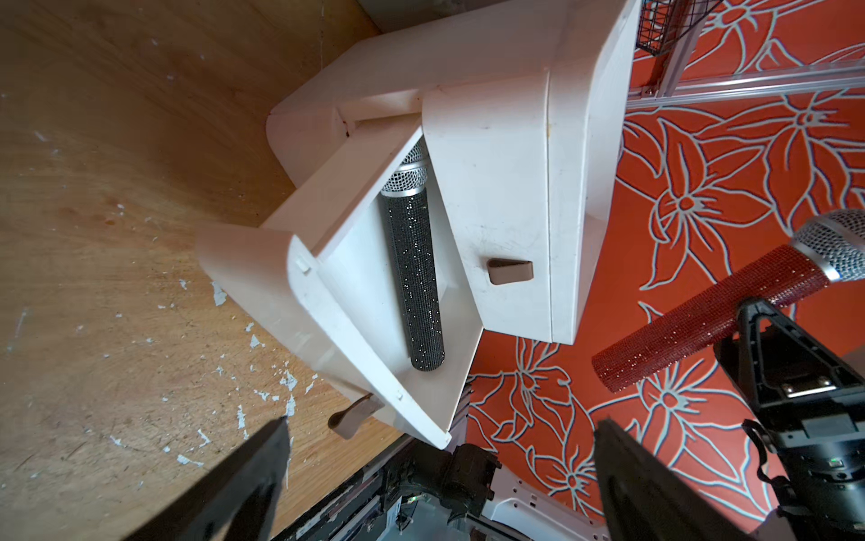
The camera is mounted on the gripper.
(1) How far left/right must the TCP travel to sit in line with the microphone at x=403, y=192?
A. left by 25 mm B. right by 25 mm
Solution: A
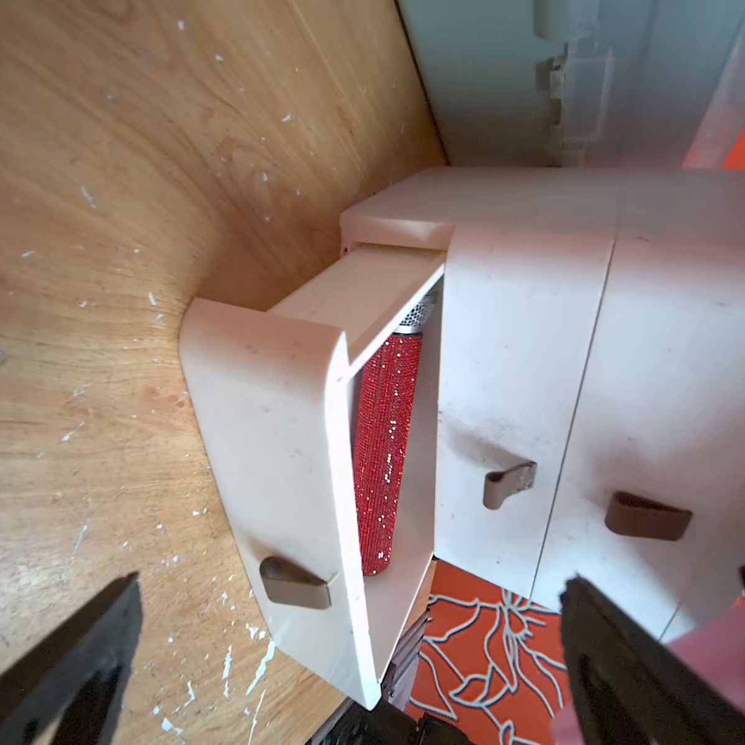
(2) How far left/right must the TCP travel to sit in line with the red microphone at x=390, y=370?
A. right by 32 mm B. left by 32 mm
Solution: A
